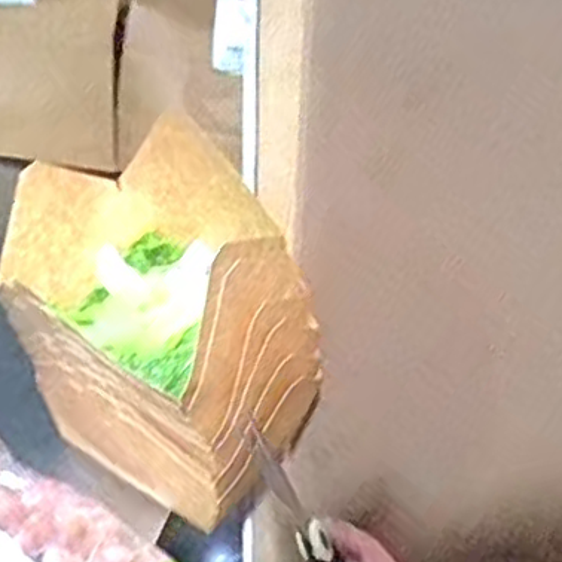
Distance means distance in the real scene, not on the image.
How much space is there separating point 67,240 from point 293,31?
0.25 meters

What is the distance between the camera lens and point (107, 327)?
636 millimetres

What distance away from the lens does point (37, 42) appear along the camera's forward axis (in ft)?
3.31

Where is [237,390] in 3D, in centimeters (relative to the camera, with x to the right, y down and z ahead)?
(-2.9, 7.2, 57.0)

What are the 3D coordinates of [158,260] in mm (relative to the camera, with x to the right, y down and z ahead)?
(-100, -17, 697)

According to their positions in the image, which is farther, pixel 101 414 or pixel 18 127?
pixel 18 127

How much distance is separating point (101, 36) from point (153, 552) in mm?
628

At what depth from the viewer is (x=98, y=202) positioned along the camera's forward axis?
689 millimetres

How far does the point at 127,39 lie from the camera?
3.256 feet

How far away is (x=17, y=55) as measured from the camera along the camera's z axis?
1.02 meters

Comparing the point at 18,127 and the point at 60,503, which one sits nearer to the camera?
the point at 60,503

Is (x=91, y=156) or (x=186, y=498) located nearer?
(x=186, y=498)

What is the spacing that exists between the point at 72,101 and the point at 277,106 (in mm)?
532

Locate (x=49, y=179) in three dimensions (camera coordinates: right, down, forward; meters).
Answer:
(-0.172, -0.076, 0.633)

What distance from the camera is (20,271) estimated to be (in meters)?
0.63

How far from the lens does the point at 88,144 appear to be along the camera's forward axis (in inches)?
41.50

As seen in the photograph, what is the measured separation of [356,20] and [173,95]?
1.409ft

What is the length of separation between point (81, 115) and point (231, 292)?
0.59 metres

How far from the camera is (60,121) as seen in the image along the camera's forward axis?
41.34 inches

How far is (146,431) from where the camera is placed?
584 millimetres
